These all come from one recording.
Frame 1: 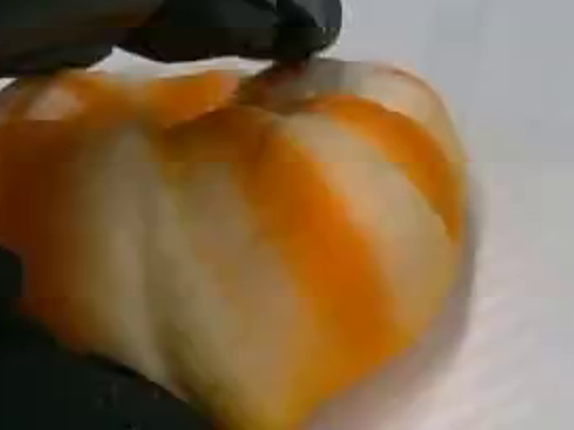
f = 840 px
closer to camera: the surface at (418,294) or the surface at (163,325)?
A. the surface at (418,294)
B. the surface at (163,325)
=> B
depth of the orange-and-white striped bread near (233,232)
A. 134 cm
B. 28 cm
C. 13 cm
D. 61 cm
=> C
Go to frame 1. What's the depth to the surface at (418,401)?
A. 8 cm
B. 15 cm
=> B
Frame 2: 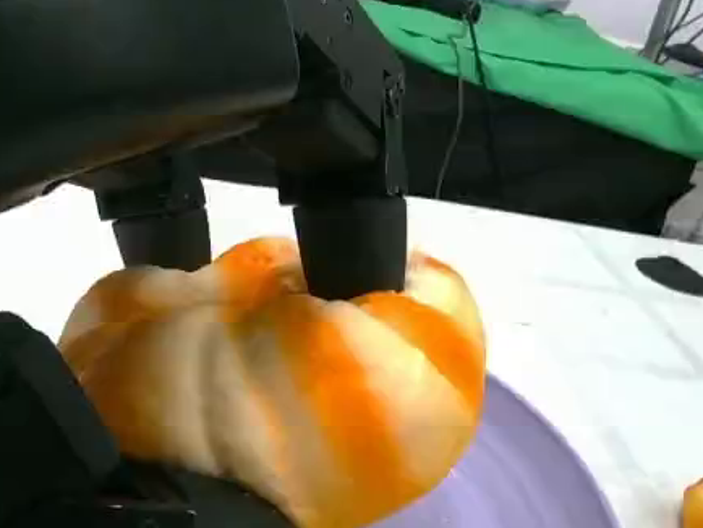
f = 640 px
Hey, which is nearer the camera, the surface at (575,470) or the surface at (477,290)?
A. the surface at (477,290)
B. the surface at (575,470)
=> B
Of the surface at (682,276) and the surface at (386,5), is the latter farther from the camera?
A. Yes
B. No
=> A
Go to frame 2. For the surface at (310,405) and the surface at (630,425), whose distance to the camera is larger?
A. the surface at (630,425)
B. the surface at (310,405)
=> A
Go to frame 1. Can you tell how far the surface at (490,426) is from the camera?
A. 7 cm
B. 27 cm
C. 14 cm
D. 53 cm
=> C
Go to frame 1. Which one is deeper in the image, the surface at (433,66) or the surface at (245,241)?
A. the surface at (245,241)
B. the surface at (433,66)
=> B
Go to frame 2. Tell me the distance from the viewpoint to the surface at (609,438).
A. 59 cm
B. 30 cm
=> B
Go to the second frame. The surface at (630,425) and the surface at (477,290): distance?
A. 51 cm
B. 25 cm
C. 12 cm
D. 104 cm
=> C
